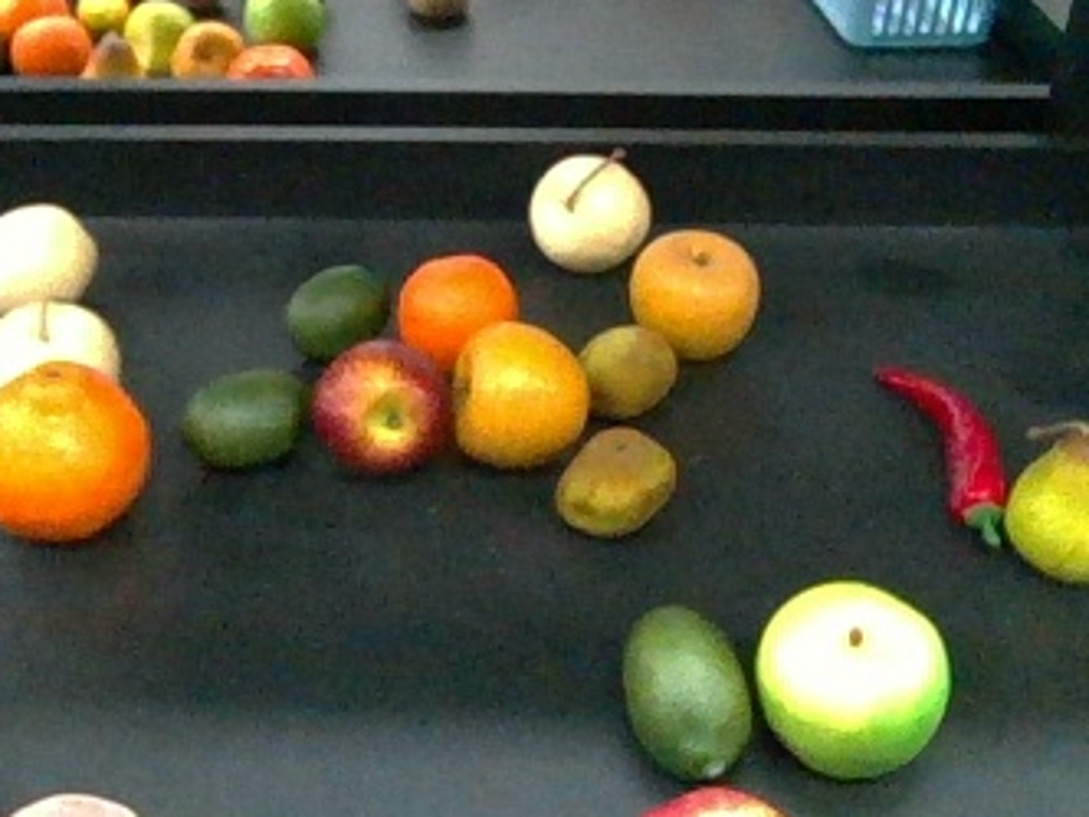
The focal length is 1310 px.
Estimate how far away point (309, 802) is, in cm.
58.7
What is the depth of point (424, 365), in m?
0.792
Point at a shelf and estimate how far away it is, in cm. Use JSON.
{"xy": [365, 789], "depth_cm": 59.4}
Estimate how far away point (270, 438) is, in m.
0.784
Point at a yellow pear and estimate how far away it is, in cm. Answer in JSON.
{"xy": [1084, 506], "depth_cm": 68.0}
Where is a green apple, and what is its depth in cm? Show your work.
Pixel: (854, 680)
Edge pixels: (783, 747), (919, 610)
Apparent size = √((919 - 783)² + (747 - 610)²) = 193 px
Real size ≈ 8.9 cm
Depth = focal length · real size / apparent size = 1310 · 8.9 / 193 = 60.4 cm
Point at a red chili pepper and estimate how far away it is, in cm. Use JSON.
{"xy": [975, 467], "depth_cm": 75.6}
